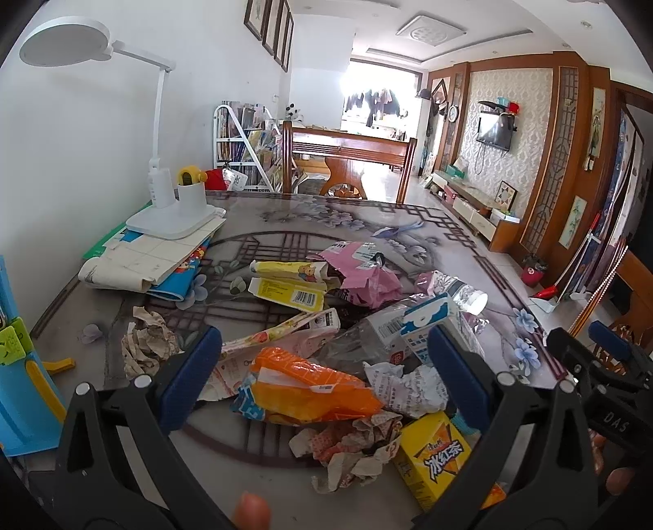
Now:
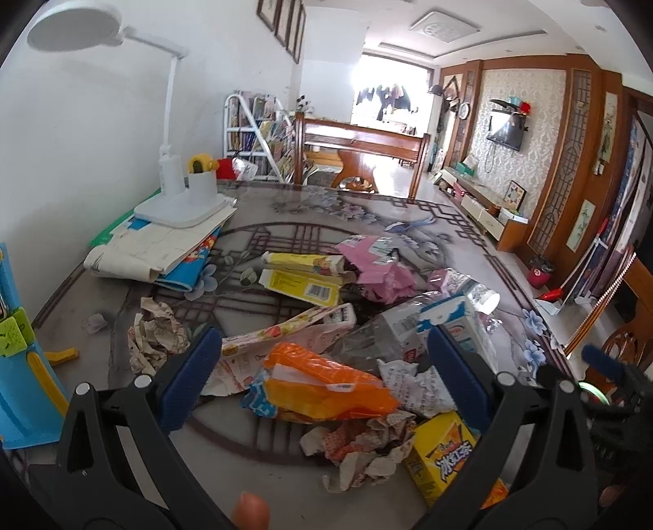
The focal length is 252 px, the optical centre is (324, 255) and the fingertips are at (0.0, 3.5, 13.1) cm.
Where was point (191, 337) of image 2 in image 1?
[182, 345]
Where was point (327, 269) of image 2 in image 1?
[311, 276]
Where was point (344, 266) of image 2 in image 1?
[328, 272]
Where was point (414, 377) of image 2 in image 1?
[399, 378]
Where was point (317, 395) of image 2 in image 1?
[302, 397]
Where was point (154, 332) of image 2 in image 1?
[146, 340]
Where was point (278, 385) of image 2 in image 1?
[265, 388]
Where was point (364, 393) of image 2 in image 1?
[344, 393]
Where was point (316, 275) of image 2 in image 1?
[301, 282]
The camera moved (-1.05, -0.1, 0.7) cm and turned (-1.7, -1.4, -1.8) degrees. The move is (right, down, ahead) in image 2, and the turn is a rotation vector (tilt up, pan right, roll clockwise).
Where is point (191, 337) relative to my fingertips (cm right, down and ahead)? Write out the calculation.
Same point in image 1: (182, 345)
Lens distortion: too large to triangulate
Estimated depth ≈ 25.3 cm
Right of the camera ≈ -15.6 cm
Down from the camera ≈ 9.6 cm
From the fingertips = (right, down, depth) − fingertips = (-15.6, 9.6, 25.3) − (0.0, 3.5, 13.1) = (-15.6, 6.1, 12.2) cm
Would the fingertips close on that exact spot? no
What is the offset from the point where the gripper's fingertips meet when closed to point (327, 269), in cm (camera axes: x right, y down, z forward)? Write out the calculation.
Same point in image 1: (311, 276)
Lens distortion: small
Without the rotation = (311, 276) rotated by (1.7, 1.4, 1.8) degrees = (317, 268)
Shift in x = 317 − 327 = -10 px
Pixels from centre = 317 − 324 = -7 px
Depth = (focal length × move right − pixels from centre × move ahead) / shift = (252 × (-1.05) − (-7) × 0.7) / (-10) = (-264.6 − (-4.9)) / (-10) = -259.7 / (-10) = 26.0 cm
Right of the camera = (x − centre x) × depth / focal length = (327 − 324) × 26.0 / 252 = 0.3 cm
Down from the camera = (y − centre y) × depth / focal length = (269 − 255) × 26.0 / 252 = 1.4 cm
From the fingertips = (right, down, depth) − fingertips = (0.3, 1.4, 26.0) − (0.0, 3.5, 13.1) = (0.3, -2.1, 12.9) cm
Would the fingertips close on that exact spot? no
